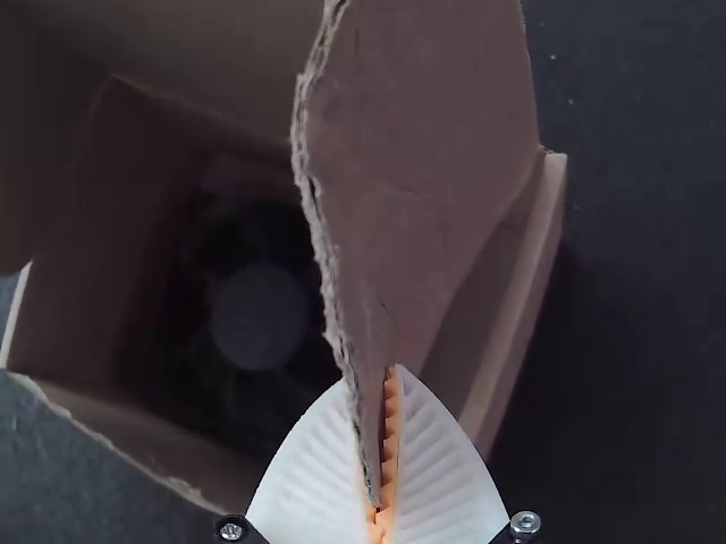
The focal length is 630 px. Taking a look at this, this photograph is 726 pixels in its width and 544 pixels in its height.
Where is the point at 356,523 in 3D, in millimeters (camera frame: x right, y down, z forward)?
(-3, 43, 105)

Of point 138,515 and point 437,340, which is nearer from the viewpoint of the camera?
point 437,340

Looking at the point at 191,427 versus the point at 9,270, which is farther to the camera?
the point at 191,427

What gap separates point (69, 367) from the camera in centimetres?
23.3

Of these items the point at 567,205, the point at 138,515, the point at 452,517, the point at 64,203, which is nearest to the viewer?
the point at 452,517

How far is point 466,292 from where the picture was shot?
0.159m

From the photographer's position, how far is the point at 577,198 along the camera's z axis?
243 mm

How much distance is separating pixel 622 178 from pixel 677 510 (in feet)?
0.460

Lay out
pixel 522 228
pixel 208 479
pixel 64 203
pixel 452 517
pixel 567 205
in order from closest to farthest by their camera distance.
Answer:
pixel 452 517 < pixel 522 228 < pixel 208 479 < pixel 64 203 < pixel 567 205

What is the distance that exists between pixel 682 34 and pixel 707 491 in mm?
209

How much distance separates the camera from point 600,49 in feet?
0.829

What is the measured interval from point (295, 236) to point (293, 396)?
0.208ft

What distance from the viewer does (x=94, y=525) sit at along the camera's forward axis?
10.88 inches

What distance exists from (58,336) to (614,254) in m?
0.227

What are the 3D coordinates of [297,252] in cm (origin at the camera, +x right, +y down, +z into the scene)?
(-2.9, -1.3, 24.7)

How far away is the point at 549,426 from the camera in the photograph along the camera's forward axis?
228 mm

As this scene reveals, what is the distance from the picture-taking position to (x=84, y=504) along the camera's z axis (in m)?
0.281

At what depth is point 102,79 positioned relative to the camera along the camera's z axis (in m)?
0.208

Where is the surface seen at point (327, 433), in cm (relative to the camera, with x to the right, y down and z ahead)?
(-0.9, 3.1, 12.6)

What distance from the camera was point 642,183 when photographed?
0.775ft

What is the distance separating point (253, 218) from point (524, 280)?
13.6 cm

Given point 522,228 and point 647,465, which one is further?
point 647,465

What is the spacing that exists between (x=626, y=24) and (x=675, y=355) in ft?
0.514
